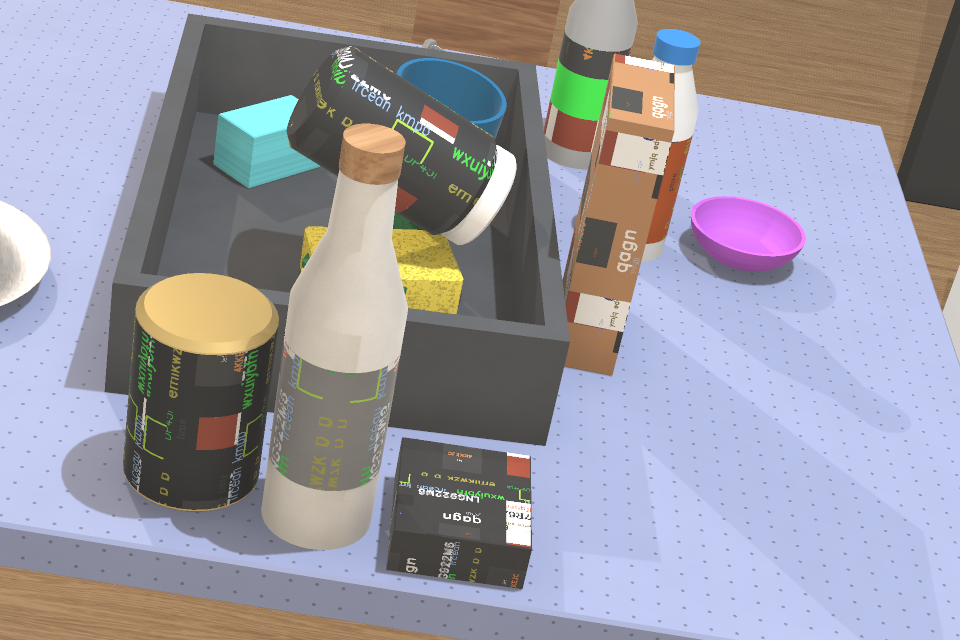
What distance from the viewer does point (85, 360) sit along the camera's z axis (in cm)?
106.3

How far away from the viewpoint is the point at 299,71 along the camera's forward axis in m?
1.333

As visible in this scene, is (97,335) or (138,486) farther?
(97,335)

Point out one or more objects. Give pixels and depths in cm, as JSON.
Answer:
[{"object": "block", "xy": [258, 143], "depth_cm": 124.7}, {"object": "bottle", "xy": [340, 357], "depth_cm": 88.9}]

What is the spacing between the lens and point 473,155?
3.648 feet

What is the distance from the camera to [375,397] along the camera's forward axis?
2.989 feet

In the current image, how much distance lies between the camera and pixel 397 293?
893 millimetres

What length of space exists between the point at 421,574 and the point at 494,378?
14.2 centimetres

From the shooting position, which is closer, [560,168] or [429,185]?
[429,185]

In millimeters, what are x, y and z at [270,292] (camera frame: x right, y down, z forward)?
(-119, -16, 1019)

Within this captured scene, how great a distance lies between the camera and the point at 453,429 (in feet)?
3.479

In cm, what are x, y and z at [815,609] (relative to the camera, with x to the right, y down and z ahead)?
(18.4, 15.8, 98.3)

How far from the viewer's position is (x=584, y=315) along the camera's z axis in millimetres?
1123

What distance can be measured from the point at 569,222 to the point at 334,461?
434 millimetres

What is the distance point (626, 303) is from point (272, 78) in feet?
1.214

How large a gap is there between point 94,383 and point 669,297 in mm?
409

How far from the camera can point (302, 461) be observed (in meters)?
0.926

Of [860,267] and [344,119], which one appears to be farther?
[860,267]
